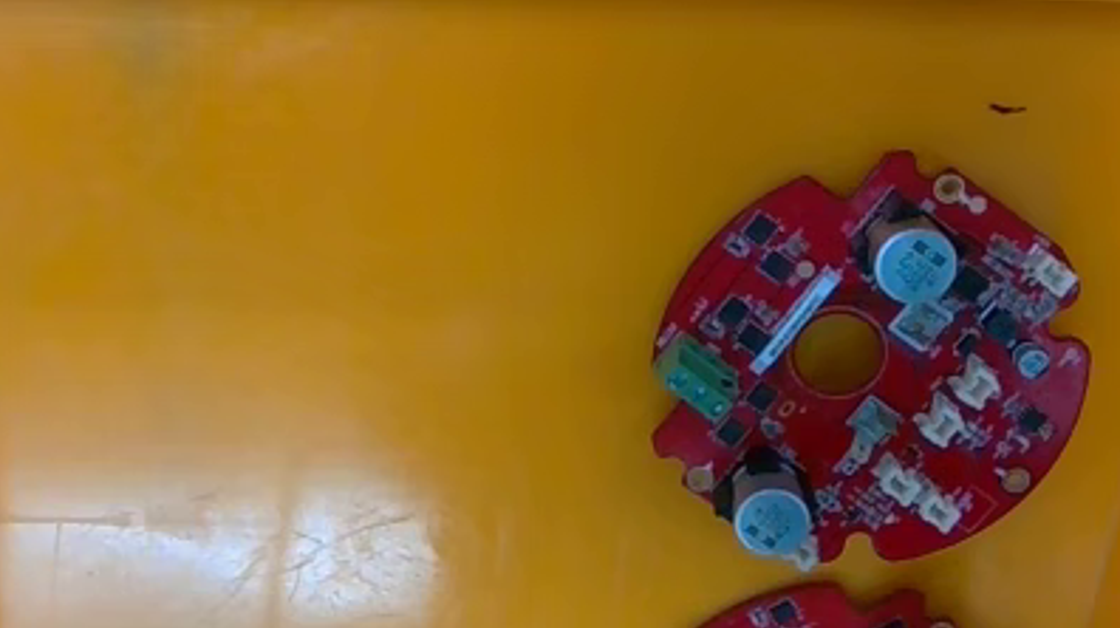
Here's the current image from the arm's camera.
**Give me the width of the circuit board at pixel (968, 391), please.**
3.5 in.

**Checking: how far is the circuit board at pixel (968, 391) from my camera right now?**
9.4 in.

